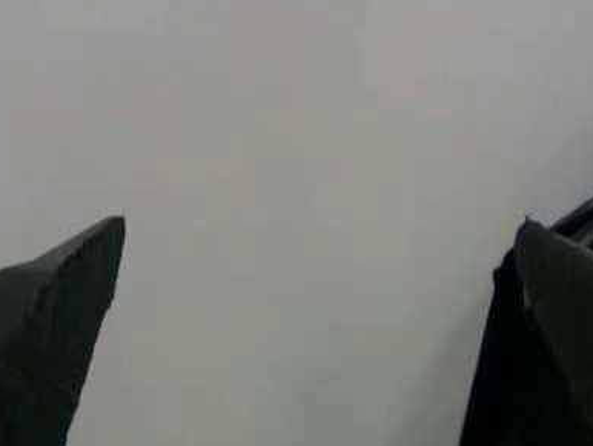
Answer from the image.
### Estimate the camera's range to point (529, 19).
1. 44.3 cm
2. 137.2 cm
3. 78.0 cm
4. 25.2 cm
1

### Please estimate how far the wall located at (315, 240) lies from point (157, 312).
1. 15.9 cm
2. 7.5 cm
3. 34.0 cm
4. 72.6 cm
1

### How far is point (357, 209) from me, looking through this camera?
1. 46.2 cm
2. 30.7 cm
1

### i need the depth for the wall located at (315, 240)
1. 46.5 cm
2. 157.3 cm
3. 85.5 cm
1

### What depth does the camera see point (162, 389) at?
1. 48.1 cm
2. 10.1 cm
3. 22.1 cm
4. 105.0 cm
1

